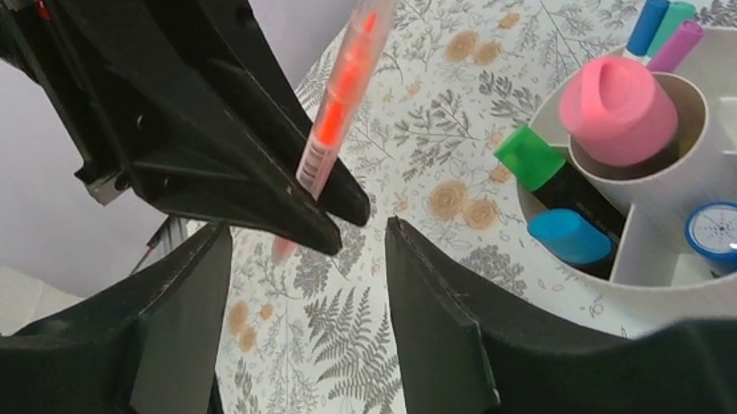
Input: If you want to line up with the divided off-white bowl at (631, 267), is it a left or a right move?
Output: Right
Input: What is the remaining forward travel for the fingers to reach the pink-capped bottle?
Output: 8 cm
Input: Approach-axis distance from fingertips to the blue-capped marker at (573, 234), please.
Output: 5 cm
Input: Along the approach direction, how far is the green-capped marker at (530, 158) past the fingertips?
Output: 12 cm
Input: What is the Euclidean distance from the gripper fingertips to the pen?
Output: 4 cm
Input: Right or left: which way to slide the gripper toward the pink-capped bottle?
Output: Right
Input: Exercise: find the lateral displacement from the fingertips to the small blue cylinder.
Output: Right 18 cm
